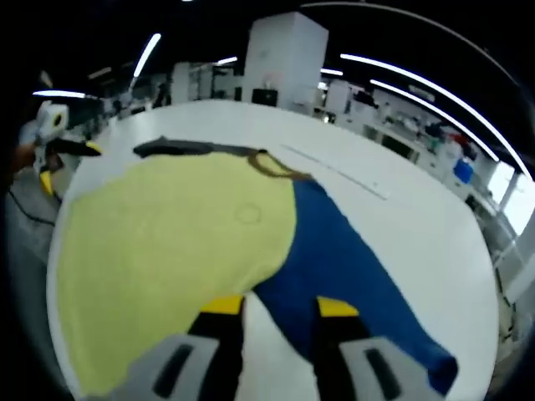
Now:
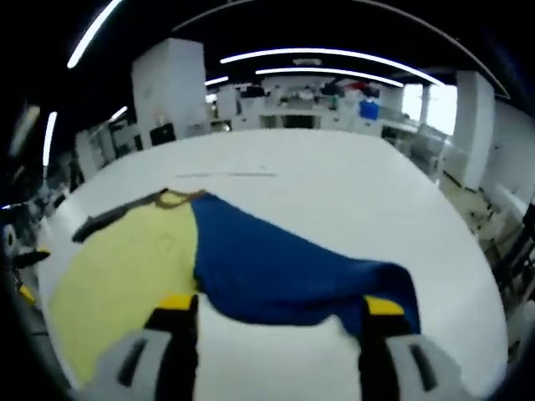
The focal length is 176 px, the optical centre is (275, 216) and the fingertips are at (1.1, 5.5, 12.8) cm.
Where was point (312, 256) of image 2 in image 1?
[395, 309]
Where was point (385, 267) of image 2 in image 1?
[449, 361]
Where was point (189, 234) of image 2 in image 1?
[284, 218]
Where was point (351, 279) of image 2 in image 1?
[419, 357]
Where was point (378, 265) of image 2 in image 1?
[445, 356]
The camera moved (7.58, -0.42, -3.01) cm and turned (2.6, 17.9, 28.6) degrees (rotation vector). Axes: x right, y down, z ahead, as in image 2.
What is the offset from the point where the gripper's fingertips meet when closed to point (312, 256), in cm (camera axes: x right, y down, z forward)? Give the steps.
In image 1: (395, 309)
Lens distortion: too large to triangulate
Depth by eye ≈ 19.5 cm
Right of the camera ≈ 4.2 cm
Down from the camera ≈ 4.7 cm
From the fingertips = (right, down, depth) − fingertips = (4.2, 4.7, 19.5) − (1.1, 5.5, 12.8) = (3.1, -0.8, 6.7) cm
If I closed now, would that point be between the fingertips? no
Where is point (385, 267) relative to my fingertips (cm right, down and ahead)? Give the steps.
In image 1: (449, 361)
Lens distortion: too large to triangulate
Depth by eye ≈ 14.3 cm
Right of the camera ≈ 10.9 cm
Down from the camera ≈ 5.1 cm
From the fingertips = (right, down, depth) − fingertips = (10.9, 5.1, 14.3) − (1.1, 5.5, 12.8) = (9.8, -0.4, 1.5) cm
If I closed now, would that point be between the fingertips? no
